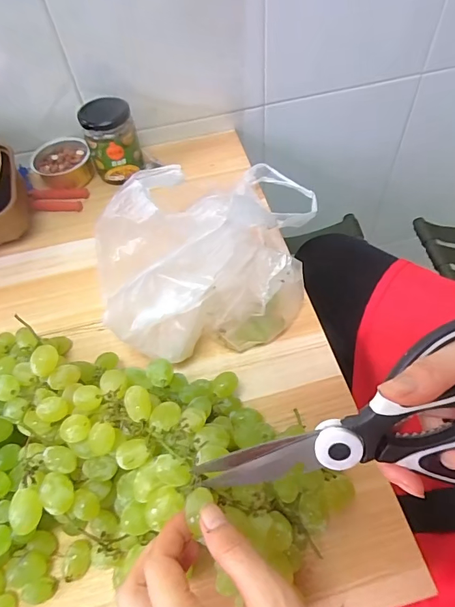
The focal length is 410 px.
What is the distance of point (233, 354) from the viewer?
408 millimetres

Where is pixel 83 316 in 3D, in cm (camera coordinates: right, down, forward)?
(-15.8, 1.4, 44.8)

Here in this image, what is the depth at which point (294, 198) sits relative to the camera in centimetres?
56.1

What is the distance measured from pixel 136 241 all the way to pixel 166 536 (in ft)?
0.760

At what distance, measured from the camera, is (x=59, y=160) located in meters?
0.584

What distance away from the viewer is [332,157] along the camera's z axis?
0.712 metres

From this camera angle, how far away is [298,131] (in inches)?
25.59

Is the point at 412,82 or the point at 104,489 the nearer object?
the point at 104,489

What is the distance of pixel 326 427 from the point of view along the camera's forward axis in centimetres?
21.6

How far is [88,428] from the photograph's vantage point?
283 millimetres

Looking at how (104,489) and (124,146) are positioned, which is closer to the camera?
(104,489)

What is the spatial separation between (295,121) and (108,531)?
1.947ft

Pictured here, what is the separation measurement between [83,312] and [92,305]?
0.041 ft

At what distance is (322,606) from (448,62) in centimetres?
72.1

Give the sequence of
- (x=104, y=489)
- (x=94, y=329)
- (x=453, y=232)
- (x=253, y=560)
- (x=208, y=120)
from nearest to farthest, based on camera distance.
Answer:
(x=253, y=560) → (x=104, y=489) → (x=94, y=329) → (x=208, y=120) → (x=453, y=232)

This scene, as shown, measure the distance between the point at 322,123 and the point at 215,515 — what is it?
2.002 feet

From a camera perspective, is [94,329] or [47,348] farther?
[94,329]

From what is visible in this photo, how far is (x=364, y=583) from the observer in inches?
11.69

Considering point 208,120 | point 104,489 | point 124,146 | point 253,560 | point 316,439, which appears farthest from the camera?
point 208,120

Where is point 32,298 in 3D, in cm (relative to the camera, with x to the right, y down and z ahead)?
(-22.5, -0.6, 46.8)

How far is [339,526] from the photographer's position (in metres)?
0.321

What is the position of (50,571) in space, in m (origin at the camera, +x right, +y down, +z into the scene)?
(-0.135, 0.204, 0.311)

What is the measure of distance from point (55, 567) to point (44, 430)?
4.26 inches
